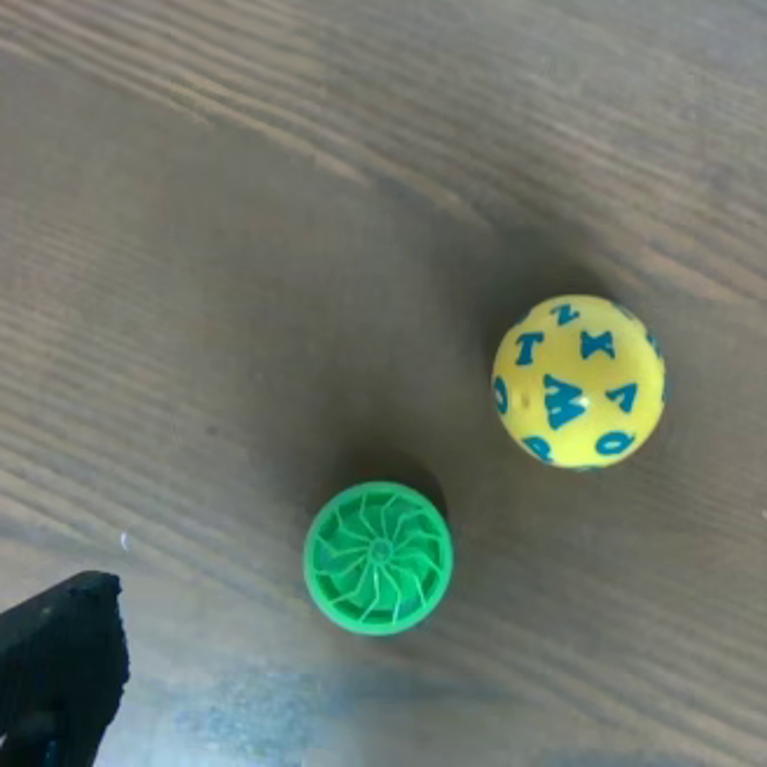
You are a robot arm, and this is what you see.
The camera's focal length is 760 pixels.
Q1. Looking at the yellow ball @ <581, 368>, how wide is it? In mm, please. Format: JSON
A1. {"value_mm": 60}

Q2. width of the green ribbed disc @ <379, 548>? In mm, please. Format: JSON
A2. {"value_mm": 51}

